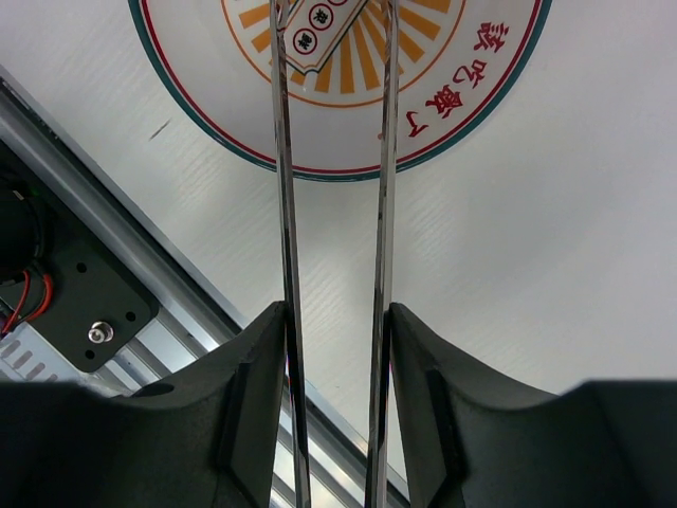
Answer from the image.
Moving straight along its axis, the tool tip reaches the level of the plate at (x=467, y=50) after 12.9 cm.
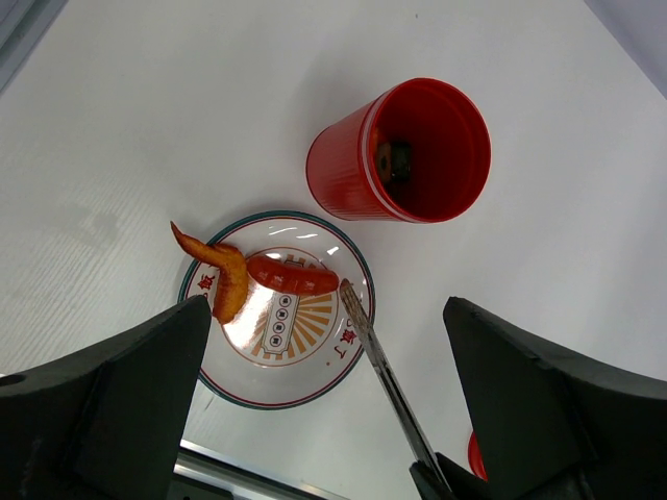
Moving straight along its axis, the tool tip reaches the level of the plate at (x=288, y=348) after 11.8 cm.
